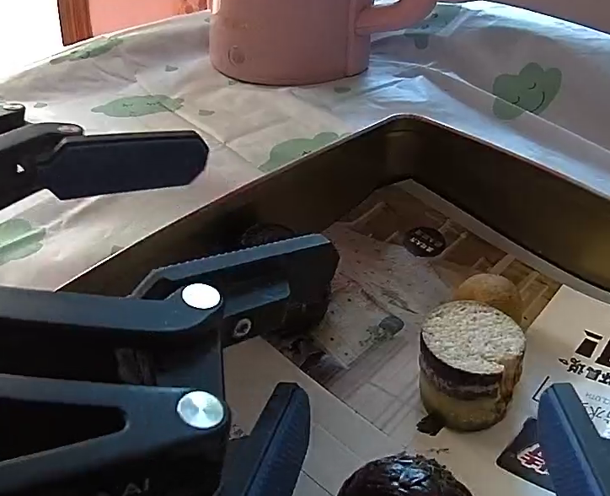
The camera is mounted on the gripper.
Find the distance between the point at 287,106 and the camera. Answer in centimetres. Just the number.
34.2

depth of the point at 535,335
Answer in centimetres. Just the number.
17.9

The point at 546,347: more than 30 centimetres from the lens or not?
No.

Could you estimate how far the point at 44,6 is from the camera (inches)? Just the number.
35.4

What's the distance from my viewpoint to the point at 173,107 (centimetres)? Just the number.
35.0

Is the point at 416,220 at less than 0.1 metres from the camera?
No.

